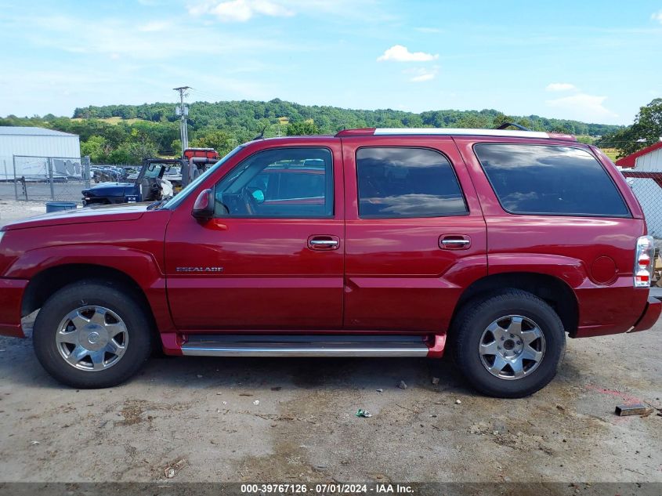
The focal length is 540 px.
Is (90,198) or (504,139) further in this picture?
(90,198)

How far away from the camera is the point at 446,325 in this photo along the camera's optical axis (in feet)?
13.6

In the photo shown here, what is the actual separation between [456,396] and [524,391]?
1.70 ft

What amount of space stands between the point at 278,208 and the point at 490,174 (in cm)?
165

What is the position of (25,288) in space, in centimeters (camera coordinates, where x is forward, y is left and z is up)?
(411, 231, -31)

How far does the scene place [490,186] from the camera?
13.6ft

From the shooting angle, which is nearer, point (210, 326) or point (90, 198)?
point (210, 326)

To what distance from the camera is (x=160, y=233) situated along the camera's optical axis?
402 centimetres

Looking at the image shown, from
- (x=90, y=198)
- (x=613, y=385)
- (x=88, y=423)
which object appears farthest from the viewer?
(x=90, y=198)

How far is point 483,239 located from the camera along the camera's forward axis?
400 cm

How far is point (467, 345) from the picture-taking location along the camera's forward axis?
4105mm

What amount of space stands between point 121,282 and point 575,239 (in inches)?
136

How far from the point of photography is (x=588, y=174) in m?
4.20

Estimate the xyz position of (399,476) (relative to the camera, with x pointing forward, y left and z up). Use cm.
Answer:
(314, -40, -131)

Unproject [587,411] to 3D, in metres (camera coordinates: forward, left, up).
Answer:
(4.02, -1.89, -1.21)

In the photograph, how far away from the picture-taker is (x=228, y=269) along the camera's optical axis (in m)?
3.99

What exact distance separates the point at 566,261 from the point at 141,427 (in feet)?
10.6

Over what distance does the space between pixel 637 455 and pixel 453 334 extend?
1.41 metres

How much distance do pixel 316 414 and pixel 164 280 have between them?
147 centimetres

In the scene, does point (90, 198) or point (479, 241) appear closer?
point (479, 241)

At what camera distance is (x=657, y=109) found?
37.8 m

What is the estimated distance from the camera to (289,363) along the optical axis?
191 inches

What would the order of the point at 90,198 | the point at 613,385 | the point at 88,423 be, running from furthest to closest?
the point at 90,198, the point at 613,385, the point at 88,423
